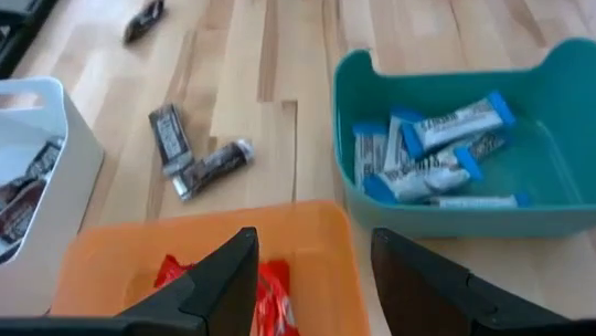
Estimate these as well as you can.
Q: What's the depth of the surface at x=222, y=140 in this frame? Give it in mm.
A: 348 millimetres.
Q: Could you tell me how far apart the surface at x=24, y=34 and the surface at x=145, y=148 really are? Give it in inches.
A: 10.9 inches.
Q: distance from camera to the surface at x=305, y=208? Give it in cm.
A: 23.1 centimetres.
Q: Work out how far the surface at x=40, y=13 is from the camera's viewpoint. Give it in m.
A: 0.482 metres.
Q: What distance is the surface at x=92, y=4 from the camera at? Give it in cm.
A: 50.2 centimetres.
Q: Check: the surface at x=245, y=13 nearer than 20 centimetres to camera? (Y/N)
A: N.
